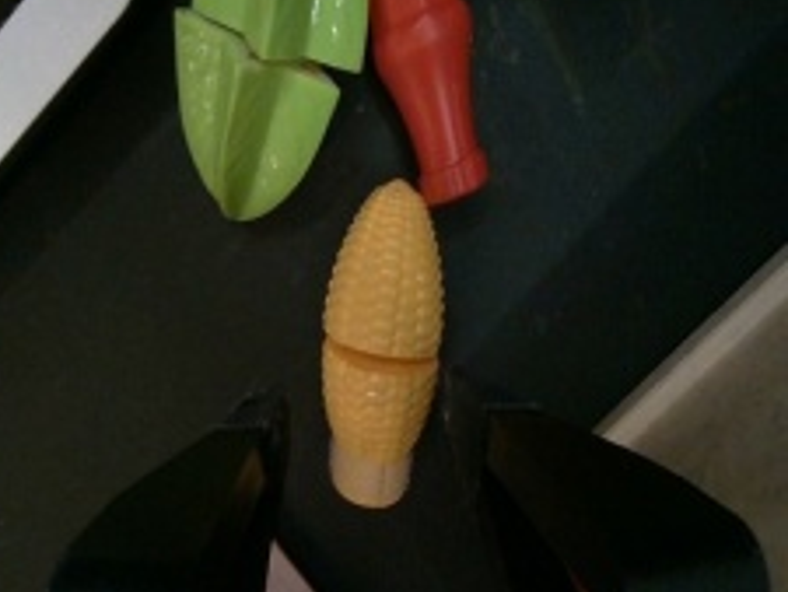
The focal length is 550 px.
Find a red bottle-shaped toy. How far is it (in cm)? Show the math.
Location: (422, 26)
Opposite edges: (376, 49), (472, 29)
Apparent size = √((472 - 376)² + (49 - 29)²) = 98 px
True size ≈ 2.8 cm
Distance = focal length × true size / apparent size = 550 × 2.8 / 98 = 15.7 cm
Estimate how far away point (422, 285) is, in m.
0.167
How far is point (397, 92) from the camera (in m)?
0.168
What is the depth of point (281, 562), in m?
0.210
